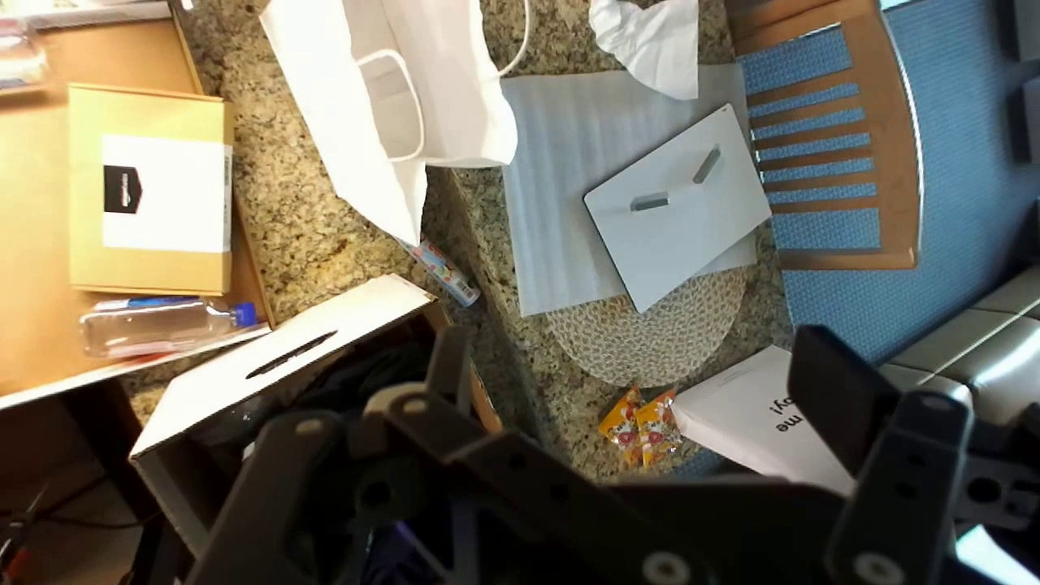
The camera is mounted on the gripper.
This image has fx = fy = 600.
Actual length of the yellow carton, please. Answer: Around 9.3 inches.
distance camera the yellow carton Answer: Around 27.1 inches.
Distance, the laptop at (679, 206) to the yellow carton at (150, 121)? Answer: Around 27.6 inches.
